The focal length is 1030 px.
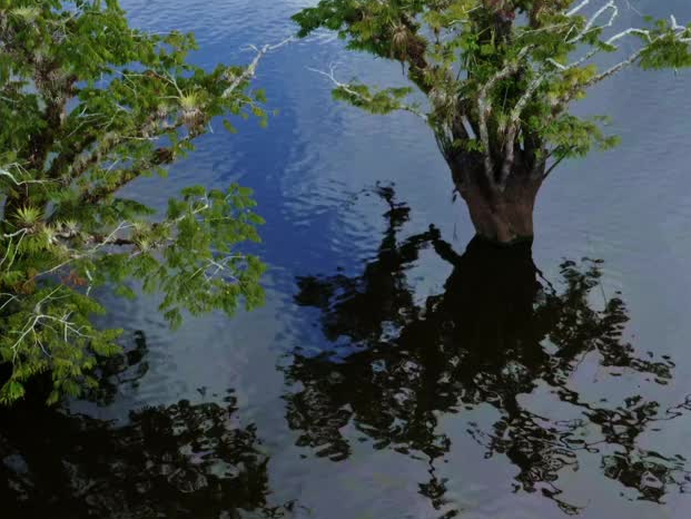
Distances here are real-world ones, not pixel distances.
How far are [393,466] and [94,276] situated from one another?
377 inches

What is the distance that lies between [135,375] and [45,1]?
38.3 ft

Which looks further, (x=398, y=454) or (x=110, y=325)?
(x=110, y=325)

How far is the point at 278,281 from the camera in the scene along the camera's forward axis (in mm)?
35623

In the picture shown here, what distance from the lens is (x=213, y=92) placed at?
2982 centimetres

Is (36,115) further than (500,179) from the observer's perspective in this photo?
No

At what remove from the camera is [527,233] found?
36832mm

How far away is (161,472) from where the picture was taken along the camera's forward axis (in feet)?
92.9

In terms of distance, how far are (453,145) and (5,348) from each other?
15.4m

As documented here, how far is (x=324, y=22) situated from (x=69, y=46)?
1090 cm

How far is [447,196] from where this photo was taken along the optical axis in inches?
1576

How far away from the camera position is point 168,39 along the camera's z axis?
29.2 metres

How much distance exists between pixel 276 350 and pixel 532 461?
888 cm

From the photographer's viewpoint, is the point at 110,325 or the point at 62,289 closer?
the point at 62,289

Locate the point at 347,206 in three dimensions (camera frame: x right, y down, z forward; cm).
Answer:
(8, -206, 3987)

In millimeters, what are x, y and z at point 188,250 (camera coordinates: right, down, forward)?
(-4322, -261, 28125)

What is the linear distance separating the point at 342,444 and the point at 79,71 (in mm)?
12472

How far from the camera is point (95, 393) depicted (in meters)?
31.0

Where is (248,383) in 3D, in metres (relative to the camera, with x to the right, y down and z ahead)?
(-2.96, 3.78, 31.31)

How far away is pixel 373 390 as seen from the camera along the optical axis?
3092 cm

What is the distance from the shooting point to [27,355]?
31.0m
